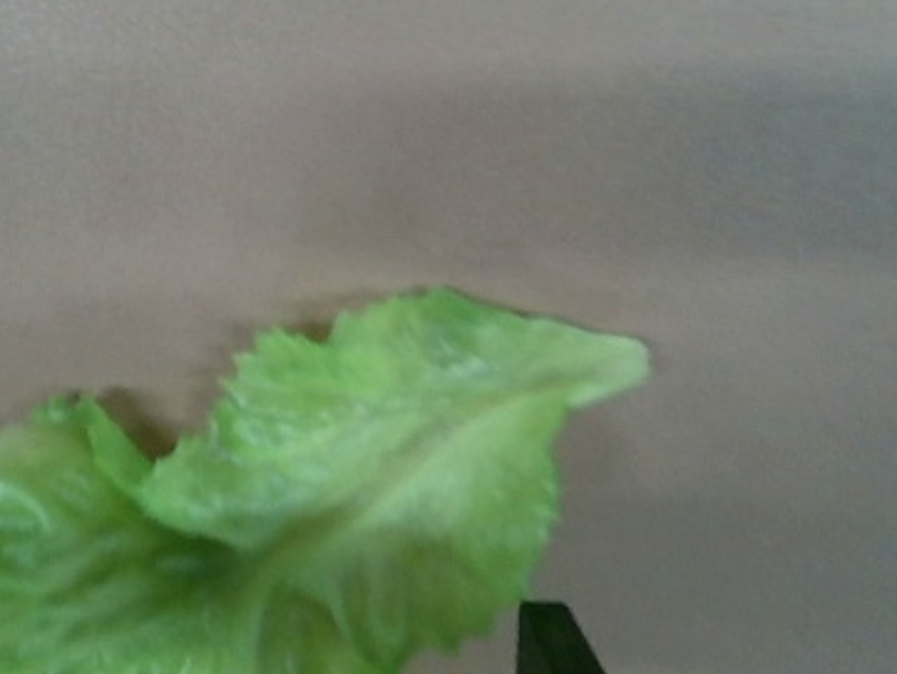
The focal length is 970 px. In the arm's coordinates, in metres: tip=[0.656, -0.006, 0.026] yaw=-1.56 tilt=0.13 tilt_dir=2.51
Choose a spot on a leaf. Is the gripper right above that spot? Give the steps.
Leaf: pixel (252, 630)
Where the gripper would land: (250, 591)
Error right in the image: about 0.000 m
Error up in the image: about -0.007 m
Image right, in the arm's axes = (cos(yaw), sin(yaw)) = (cos(-1.56), sin(-1.56)) = (0.011, -1.000)
Image up, in the arm's axes = (-sin(yaw), cos(yaw)) = (1.000, 0.011)
Move = error right * image right + error up * image up = 0.000 * (0.011, -1.000) + (-0.007) * (1.000, 0.011) = (-0.007, 0.000) m
Target = tip + move = (0.656, -0.006) + (-0.007, 0.000) = (0.649, -0.006) m
Length of the move = sqrt((-0.007)^2 + 0.000^2) = 0.007 m
Lined up (within 0.02 m)? 0.007 < 0.02, so yes
